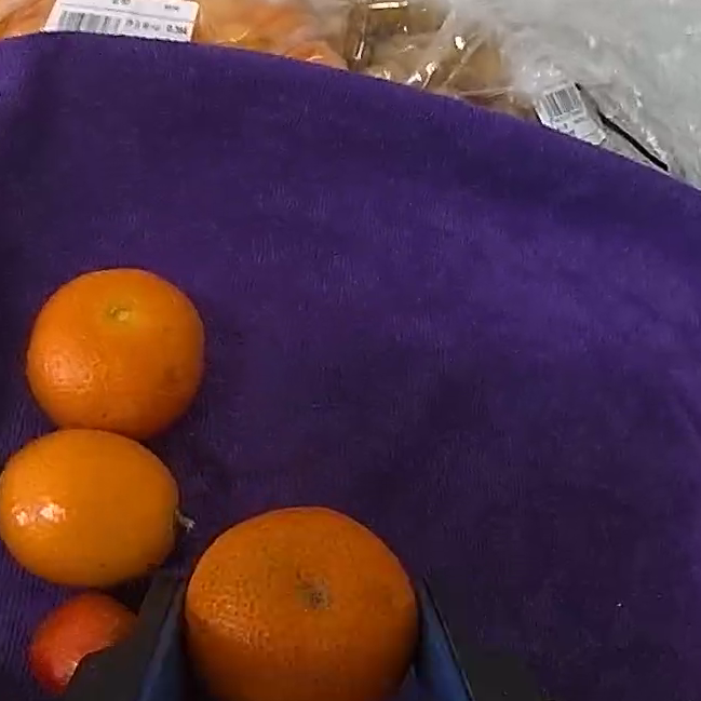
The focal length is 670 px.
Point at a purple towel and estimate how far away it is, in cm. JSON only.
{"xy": [483, 336], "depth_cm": 18.8}
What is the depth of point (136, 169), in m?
0.183
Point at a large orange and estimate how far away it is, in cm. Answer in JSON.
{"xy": [302, 623], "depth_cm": 9.9}
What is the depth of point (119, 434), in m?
0.125
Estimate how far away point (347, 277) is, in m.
0.188
